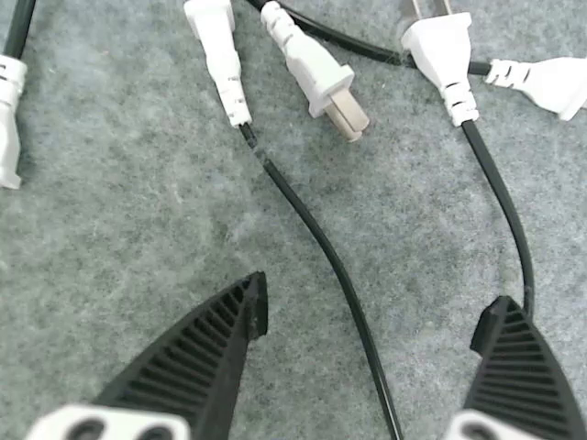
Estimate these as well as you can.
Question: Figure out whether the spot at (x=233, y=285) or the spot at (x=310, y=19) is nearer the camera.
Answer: The spot at (x=233, y=285).

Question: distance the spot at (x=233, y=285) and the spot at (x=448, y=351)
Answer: 0.080 m.

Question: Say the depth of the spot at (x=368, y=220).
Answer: 0.143 m.

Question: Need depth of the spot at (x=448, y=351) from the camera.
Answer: 0.142 m.

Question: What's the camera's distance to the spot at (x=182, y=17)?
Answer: 0.141 m.

